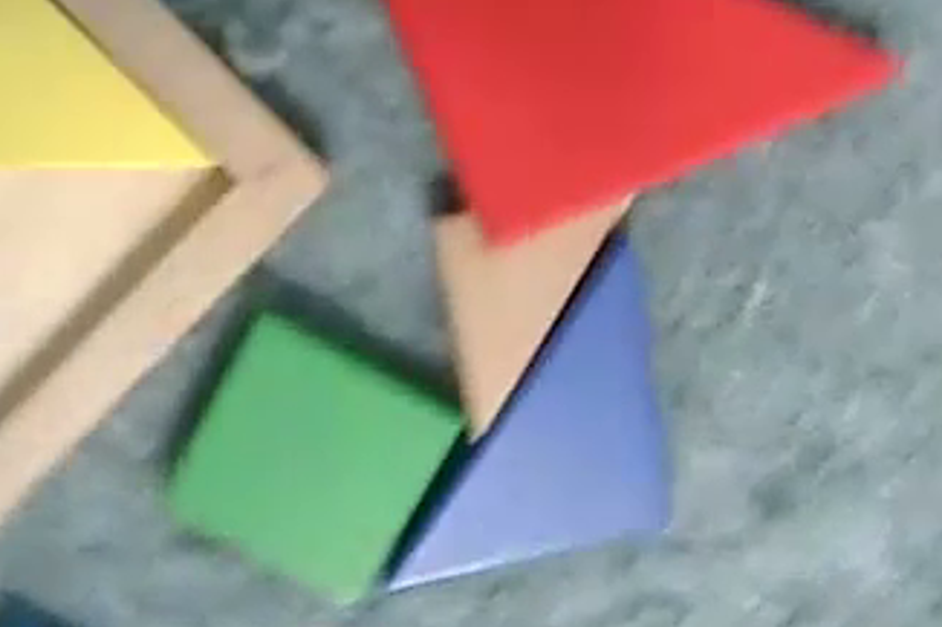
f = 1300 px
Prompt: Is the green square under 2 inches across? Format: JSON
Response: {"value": true}

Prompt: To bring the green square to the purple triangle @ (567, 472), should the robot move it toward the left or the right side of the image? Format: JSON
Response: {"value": "right"}

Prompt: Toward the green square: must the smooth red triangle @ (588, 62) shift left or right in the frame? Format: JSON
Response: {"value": "left"}

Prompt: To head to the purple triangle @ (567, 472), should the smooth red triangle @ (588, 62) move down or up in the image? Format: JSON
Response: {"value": "down"}

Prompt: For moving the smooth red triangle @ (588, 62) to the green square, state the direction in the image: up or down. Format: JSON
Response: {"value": "down"}

